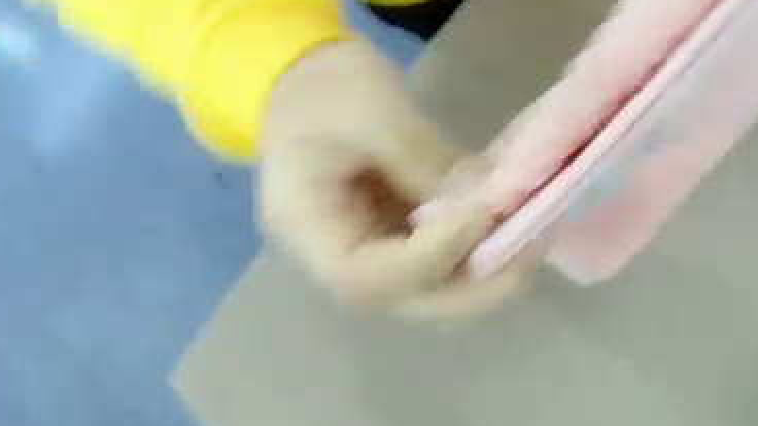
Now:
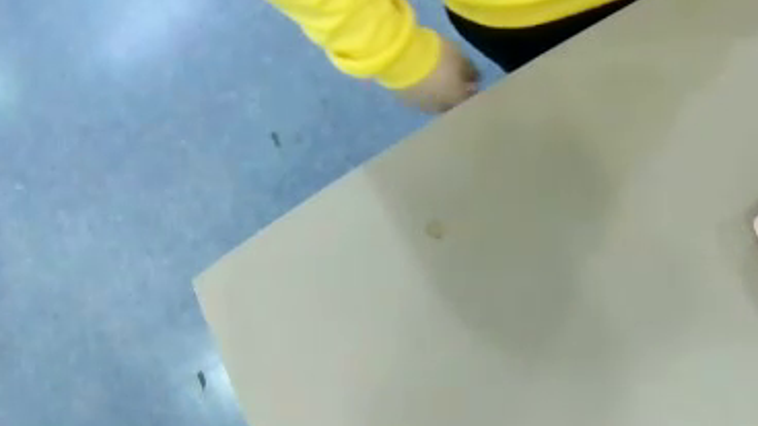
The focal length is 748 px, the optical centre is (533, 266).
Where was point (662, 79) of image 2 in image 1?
[544, 41]
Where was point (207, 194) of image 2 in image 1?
[173, 250]
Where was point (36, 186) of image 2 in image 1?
[14, 295]
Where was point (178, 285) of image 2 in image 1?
[176, 344]
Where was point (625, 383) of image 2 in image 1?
[594, 358]
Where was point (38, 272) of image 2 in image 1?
[44, 376]
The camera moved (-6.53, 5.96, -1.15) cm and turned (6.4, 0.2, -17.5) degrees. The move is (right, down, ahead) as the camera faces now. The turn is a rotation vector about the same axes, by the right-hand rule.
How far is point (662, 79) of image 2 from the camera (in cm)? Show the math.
Match in image 1: (544, 41)
Lens distortion: small
With the camera's turn undone = (544, 41) rotated by (-6.4, -0.2, 17.5) degrees = (594, 141)
Shift in x = 594 - 662 = -68 px
Pixels from centre = 594 - 533 = 61 px
Depth = (focal length * move right - pixels from centre * move ahead) / shift = (748 * (-6.53) - 61 * (-1.15)) / (-68) = (-4884.44 - (-70.15)) / (-68) = -4814.29 / (-68) = 70.8 cm
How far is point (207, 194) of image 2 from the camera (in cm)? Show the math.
Match in image 1: (173, 250)
Lens distortion: too large to triangulate
Depth ~ 177.6 cm
